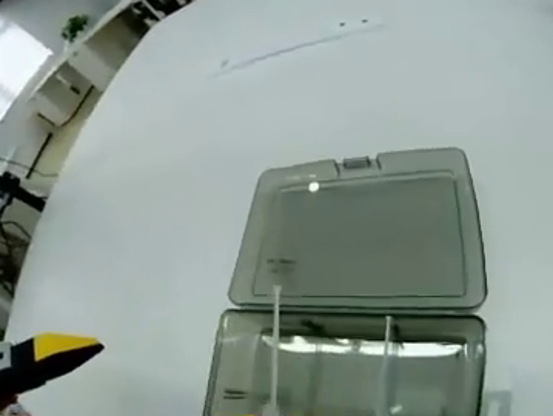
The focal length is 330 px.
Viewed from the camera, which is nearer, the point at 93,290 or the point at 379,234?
the point at 379,234

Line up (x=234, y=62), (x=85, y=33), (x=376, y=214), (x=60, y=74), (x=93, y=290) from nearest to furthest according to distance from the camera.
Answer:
(x=376, y=214)
(x=93, y=290)
(x=234, y=62)
(x=85, y=33)
(x=60, y=74)

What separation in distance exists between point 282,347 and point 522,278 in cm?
17.6

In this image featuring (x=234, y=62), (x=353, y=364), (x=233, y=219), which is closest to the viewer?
(x=353, y=364)

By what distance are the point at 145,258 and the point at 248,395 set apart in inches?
7.93

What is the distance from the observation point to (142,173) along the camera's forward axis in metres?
0.435

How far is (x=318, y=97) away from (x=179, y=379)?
31.2 cm

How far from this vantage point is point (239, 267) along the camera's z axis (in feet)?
0.743

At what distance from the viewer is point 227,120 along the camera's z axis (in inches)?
15.61

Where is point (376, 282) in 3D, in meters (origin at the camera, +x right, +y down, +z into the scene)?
(0.061, 0.043, 0.187)

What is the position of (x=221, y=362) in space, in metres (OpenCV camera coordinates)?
(-0.035, 0.097, 0.187)

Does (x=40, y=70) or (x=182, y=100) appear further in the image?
(x=40, y=70)

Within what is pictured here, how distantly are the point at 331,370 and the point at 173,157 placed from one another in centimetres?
33.0

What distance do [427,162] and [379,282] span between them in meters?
0.093

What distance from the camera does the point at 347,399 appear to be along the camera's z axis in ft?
0.581

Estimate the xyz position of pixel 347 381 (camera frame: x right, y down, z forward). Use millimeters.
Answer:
(47, 109, 184)

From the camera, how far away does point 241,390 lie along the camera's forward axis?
0.199m

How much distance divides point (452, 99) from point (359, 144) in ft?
0.338

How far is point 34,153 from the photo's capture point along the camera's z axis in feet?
12.772

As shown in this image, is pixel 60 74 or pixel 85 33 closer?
pixel 85 33

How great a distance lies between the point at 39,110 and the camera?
3646 mm

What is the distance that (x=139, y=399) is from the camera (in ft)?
0.815

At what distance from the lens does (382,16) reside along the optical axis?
387mm
